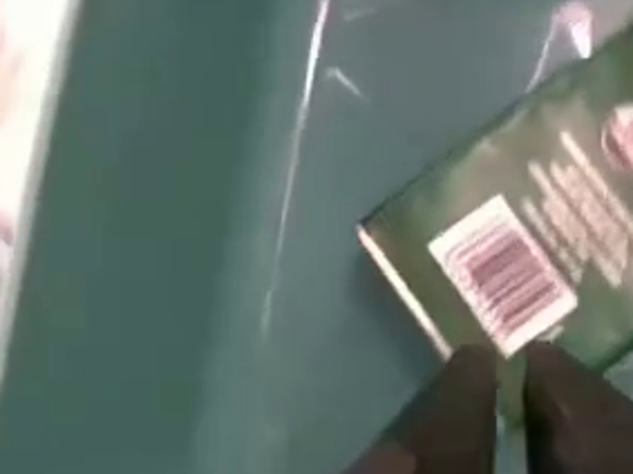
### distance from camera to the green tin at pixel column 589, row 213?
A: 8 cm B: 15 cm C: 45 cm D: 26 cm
B

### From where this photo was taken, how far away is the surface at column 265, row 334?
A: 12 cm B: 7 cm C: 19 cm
C

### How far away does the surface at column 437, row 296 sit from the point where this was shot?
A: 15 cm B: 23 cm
A

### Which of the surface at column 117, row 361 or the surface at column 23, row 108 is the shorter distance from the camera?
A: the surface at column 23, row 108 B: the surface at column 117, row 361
B

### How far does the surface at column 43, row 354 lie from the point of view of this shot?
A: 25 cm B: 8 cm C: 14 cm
C

